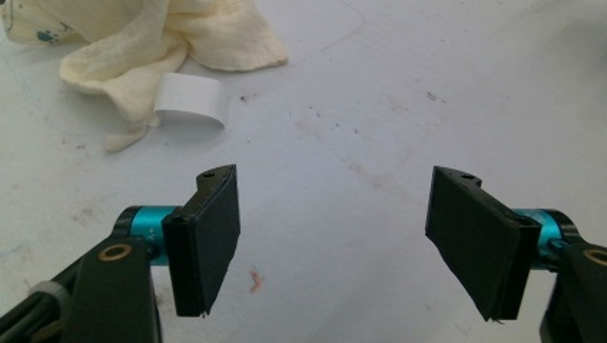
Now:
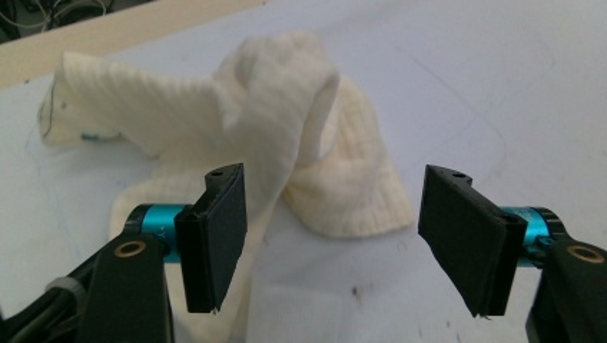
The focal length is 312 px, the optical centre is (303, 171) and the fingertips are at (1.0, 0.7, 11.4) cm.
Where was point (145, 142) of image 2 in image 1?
[85, 28]
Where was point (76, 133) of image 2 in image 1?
[33, 30]
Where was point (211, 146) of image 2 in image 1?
[130, 14]
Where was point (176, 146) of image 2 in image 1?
[109, 26]
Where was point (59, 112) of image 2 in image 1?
[17, 10]
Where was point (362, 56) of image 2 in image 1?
out of view
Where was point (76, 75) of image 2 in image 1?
out of view
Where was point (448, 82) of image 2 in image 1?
out of view
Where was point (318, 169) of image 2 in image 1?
[207, 23]
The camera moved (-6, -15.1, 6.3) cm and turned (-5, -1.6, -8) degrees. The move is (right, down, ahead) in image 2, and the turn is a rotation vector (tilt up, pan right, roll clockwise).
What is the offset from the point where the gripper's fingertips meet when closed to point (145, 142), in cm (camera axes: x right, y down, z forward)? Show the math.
Same point in image 1: (85, 28)
Lens distortion: small
Corrected for the turn = (85, 28) rotated by (5, 1.6, 8) degrees = (112, -33)
Parallax in y = -33 - 142 = -175 px
Pixels from centre = -33 - 171 = -204 px
Depth = (focal length · move down - pixels from centre · move ahead) / parallax = (312 · (-15.1) - (-204) · 6.3) / (-175) = (-4711.2 - (-1285.2)) / (-175) = -3426 / (-175) = 19.6 cm
Right of the camera ≈ -10.1 cm
Down from the camera ≈ -1.9 cm
From the fingertips = (right, down, depth) - fingertips = (-10.1, -1.9, 19.6) - (1.0, 0.7, 11.4) = (-11.1, -2.6, 8.2) cm
Would the fingertips close on that exact spot? no
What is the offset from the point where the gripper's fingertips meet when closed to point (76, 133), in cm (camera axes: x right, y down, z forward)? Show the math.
Same point in image 1: (33, 30)
Lens distortion: small
Corrected for the turn = (33, 30) rotated by (5, 1.6, 8) degrees = (60, -38)
Parallax in y = -38 - 133 = -171 px
Pixels from centre = -38 - 171 = -209 px
Depth = (focal length · move down - pixels from centre · move ahead) / parallax = (312 · (-15.1) - (-209) · 6.3) / (-171) = (-4711.2 - (-1316.7)) / (-171) = -3394.5 / (-171) = 19.9 cm
Right of the camera ≈ -14.7 cm
Down from the camera ≈ -2.4 cm
From the fingertips = (right, down, depth) - fingertips = (-14.7, -2.4, 19.9) - (1.0, 0.7, 11.4) = (-15.7, -3.1, 8.5) cm
Would the fingertips close on that exact spot? no
